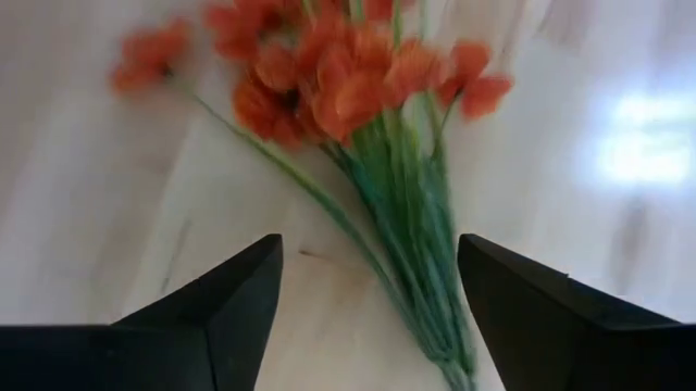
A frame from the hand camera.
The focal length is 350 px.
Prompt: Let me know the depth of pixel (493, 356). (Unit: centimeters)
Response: 8.8 cm

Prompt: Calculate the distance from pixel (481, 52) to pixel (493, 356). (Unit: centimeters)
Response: 14.0 cm

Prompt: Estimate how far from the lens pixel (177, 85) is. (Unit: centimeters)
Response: 13.9 cm

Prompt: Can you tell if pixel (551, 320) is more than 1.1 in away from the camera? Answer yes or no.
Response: Yes

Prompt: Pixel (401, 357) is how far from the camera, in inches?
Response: 6.3 in

